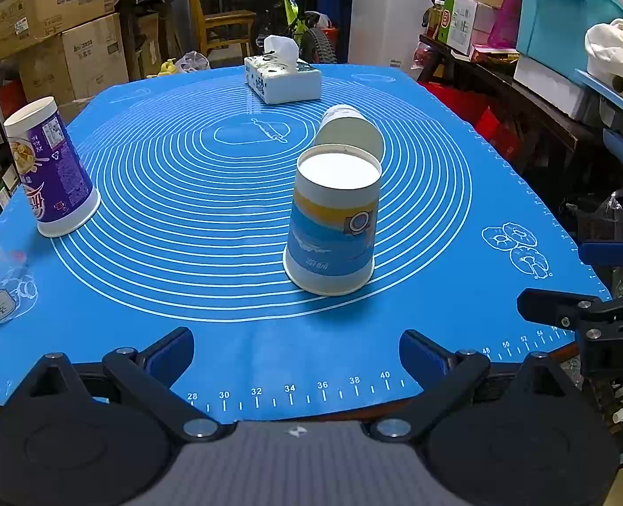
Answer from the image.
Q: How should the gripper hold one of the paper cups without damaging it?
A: Gently by the sides, without squeezing hard
Q: Quick sanity check: pixel column 212, row 125 more than 890 mm out from the camera?
A: no
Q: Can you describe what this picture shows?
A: A black two-fingered gripper faces a table covered by a blue mat with white rings, holding upside-down paper cups and a tissue box, with cardboard boxes and clutter in the background.
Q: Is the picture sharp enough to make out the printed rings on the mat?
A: Yes, they are clear
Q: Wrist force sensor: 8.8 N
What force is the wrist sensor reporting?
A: 8.8 N
